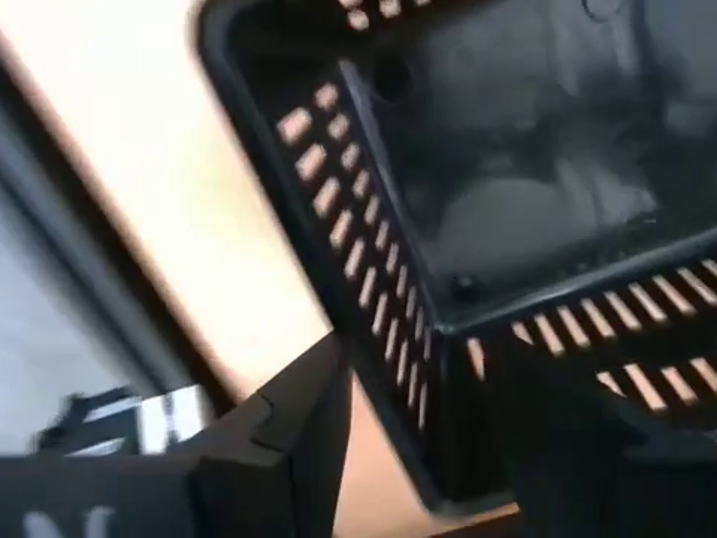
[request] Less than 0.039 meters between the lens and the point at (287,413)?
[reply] No
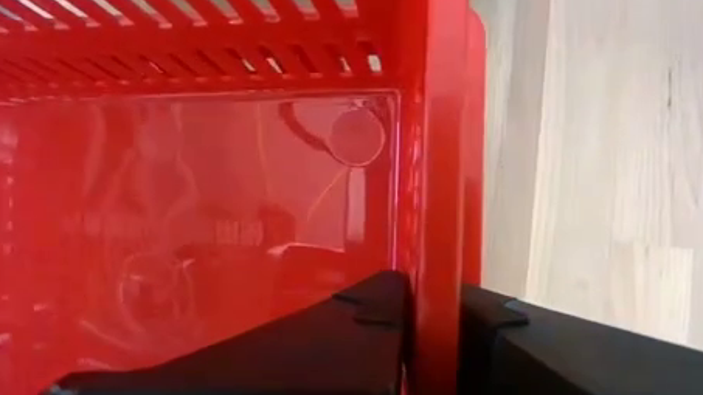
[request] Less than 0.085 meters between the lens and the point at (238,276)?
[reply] No
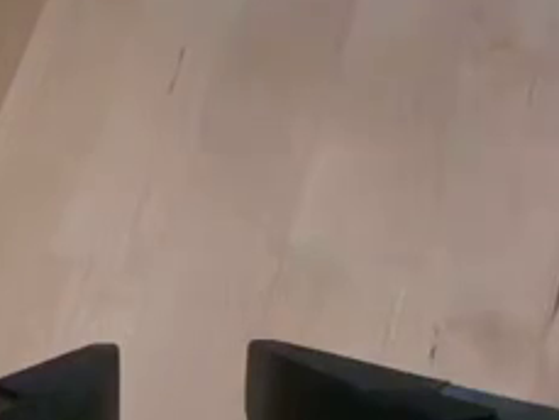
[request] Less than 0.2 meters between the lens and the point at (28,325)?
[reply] No
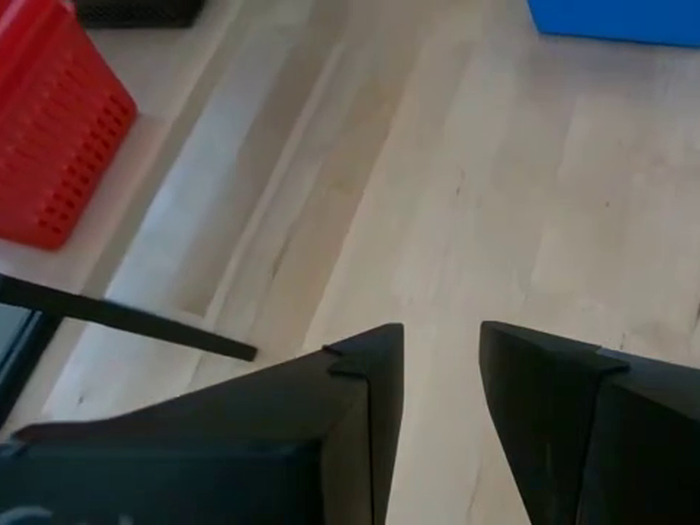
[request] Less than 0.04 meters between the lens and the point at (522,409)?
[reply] No
